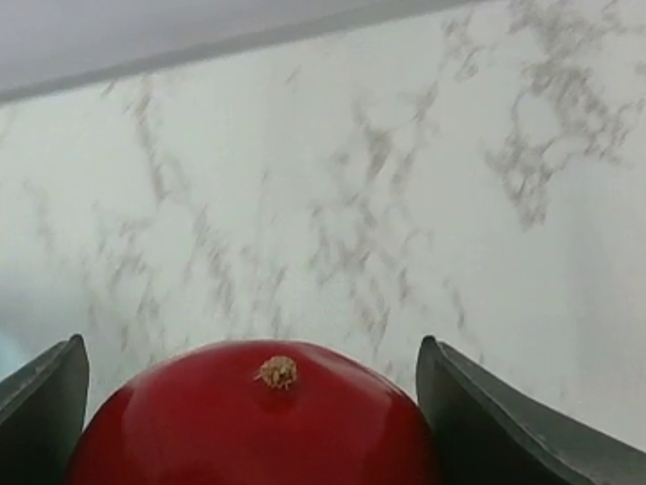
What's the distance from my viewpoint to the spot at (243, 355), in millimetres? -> 123 mm
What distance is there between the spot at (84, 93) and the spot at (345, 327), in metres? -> 0.284 m
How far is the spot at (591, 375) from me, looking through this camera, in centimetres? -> 32.1 cm
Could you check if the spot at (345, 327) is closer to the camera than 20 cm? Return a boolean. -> false
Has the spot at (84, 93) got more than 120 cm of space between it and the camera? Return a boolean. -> false
